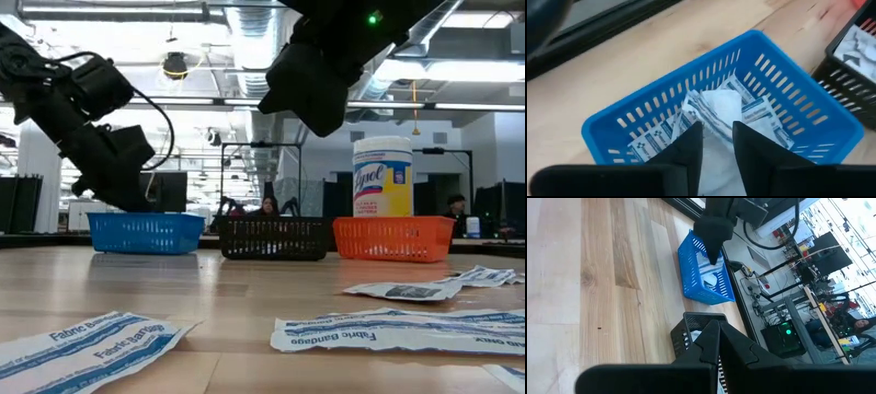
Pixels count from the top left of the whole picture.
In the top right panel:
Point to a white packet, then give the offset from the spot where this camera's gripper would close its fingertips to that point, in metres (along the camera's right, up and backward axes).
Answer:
(717, 117), offset (0.002, 0.005, -0.029)

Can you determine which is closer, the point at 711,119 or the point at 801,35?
the point at 711,119

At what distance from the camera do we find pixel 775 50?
13.9cm

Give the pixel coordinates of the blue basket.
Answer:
(783, 93)

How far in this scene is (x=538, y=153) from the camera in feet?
0.495

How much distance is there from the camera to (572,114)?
0.550 feet

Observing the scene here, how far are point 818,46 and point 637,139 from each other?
246mm

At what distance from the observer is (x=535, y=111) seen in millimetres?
166

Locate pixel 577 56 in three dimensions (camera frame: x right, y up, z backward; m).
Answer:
(-0.141, 0.049, -0.196)

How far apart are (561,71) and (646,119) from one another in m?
0.121

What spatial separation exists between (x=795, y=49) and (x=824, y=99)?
0.122 m

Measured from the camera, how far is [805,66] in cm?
21.5

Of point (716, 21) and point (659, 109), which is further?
point (716, 21)

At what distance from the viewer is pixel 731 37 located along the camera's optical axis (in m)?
0.226

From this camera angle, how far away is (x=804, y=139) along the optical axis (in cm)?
14.7

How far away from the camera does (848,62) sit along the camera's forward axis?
206 millimetres

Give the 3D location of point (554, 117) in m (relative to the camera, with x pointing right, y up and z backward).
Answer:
(-0.140, -0.017, -0.165)

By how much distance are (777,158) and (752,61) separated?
116 millimetres

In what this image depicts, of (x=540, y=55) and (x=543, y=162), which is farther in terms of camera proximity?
(x=540, y=55)
